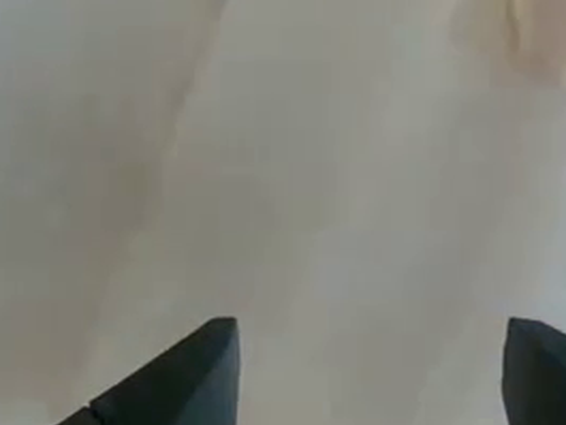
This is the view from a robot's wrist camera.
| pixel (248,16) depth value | 13.4 centimeters |
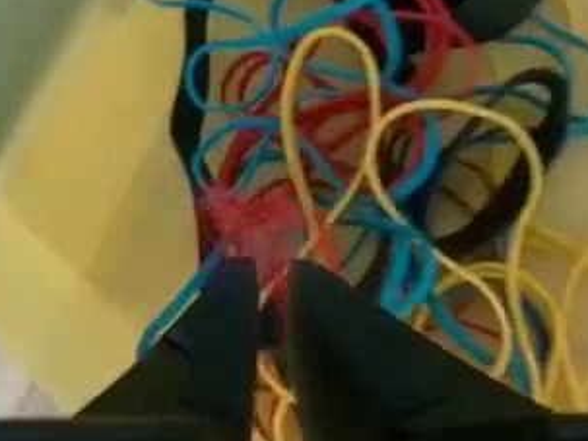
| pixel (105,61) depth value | 24.0 centimeters |
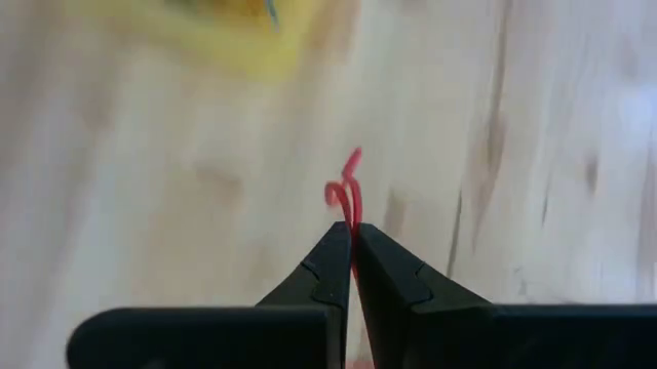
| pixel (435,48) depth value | 21.1 centimeters |
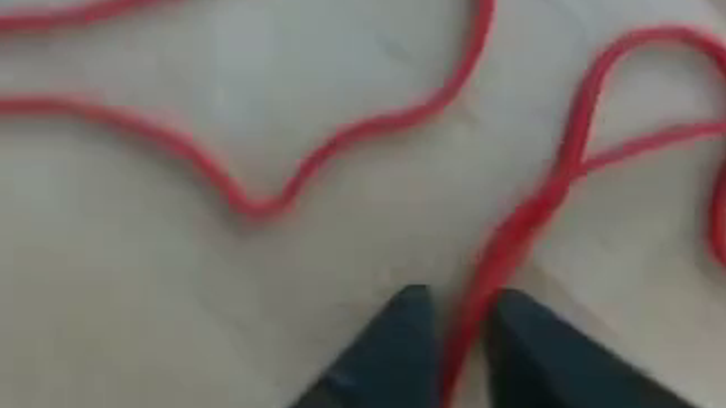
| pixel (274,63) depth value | 7.4 centimeters |
